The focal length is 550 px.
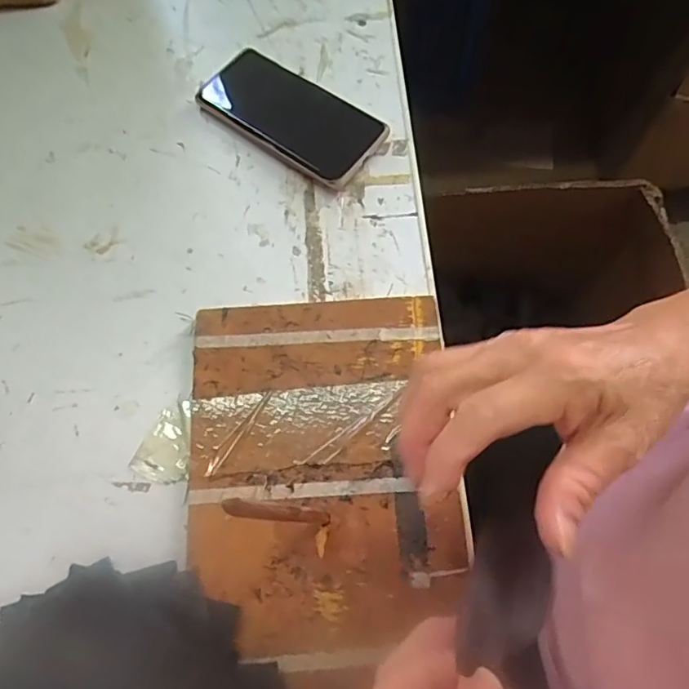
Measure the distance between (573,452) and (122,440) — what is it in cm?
30.0

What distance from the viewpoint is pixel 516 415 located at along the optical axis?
20.5 centimetres

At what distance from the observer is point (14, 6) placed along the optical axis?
1.677 ft

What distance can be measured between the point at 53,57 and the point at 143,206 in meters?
0.193

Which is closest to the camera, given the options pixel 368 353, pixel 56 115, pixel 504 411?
pixel 504 411

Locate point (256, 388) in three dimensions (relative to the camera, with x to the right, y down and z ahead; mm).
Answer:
(-62, 31, 384)

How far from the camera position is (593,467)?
0.213 m

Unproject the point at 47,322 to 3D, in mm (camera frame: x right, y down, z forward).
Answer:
(-228, -17, 420)

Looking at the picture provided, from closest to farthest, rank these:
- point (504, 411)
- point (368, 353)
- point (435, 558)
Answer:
point (504, 411), point (435, 558), point (368, 353)

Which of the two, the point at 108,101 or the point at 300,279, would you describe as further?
the point at 108,101

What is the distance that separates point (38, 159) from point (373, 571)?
1.425ft

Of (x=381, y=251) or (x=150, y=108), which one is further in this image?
(x=150, y=108)

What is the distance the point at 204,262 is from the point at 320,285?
0.095 m

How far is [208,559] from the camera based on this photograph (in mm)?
346

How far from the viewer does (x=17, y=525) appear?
37.0 cm

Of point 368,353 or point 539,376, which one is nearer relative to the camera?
point 539,376

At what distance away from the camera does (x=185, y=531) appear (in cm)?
35.9

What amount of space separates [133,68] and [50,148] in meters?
0.111

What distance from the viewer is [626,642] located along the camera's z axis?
0.276 m

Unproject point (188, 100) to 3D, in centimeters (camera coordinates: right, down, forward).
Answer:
(-13.9, -21.8, 48.9)

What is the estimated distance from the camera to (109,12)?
0.532 m

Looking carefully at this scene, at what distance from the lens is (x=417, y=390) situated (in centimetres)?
23.7

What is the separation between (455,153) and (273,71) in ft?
2.305
